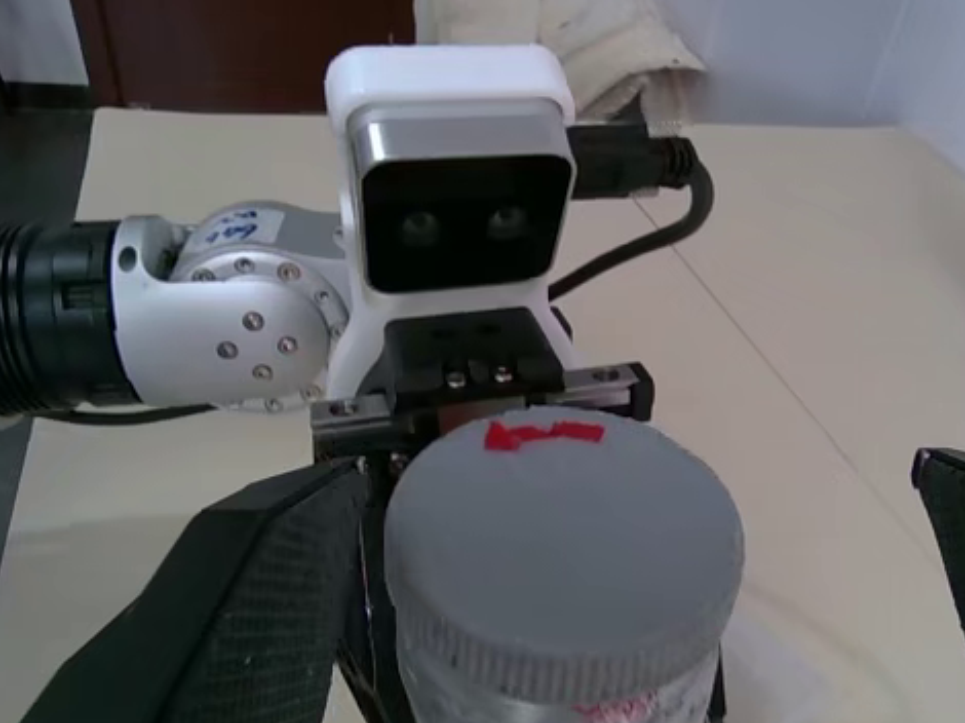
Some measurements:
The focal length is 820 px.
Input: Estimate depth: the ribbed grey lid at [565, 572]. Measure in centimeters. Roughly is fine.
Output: 10 cm.
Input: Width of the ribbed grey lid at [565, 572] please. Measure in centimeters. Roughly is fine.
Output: About 5 cm, judging by the image.
